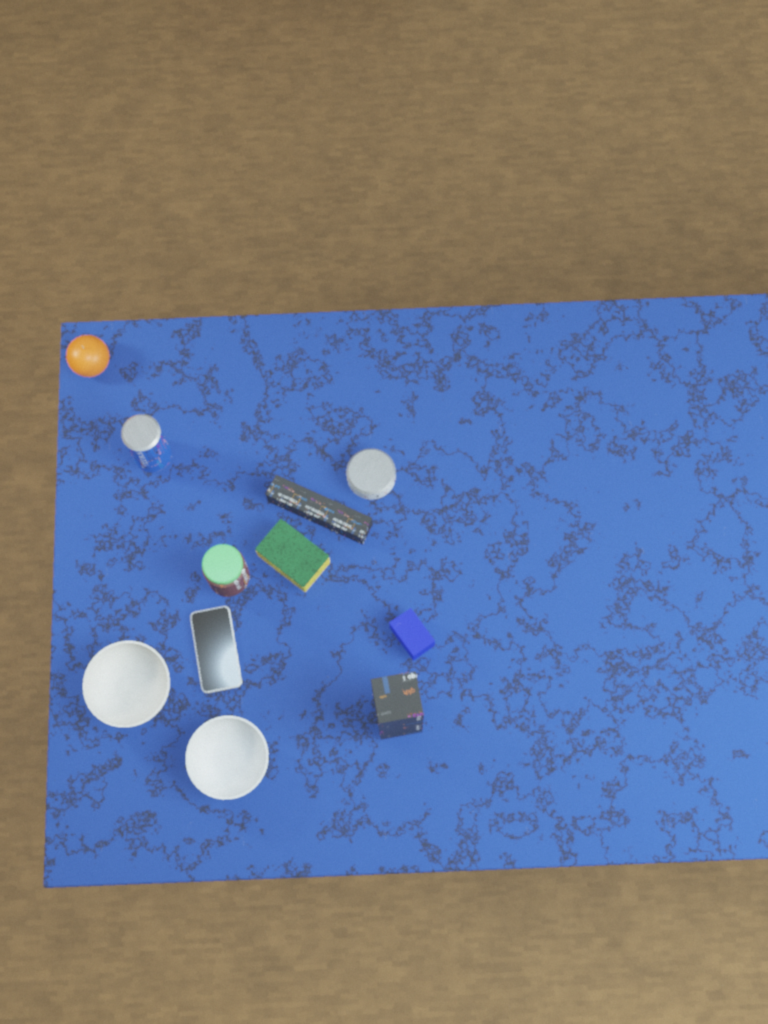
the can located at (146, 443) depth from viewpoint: 2.30 m
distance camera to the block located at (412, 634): 2.28 m
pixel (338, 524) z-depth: 2.33 m
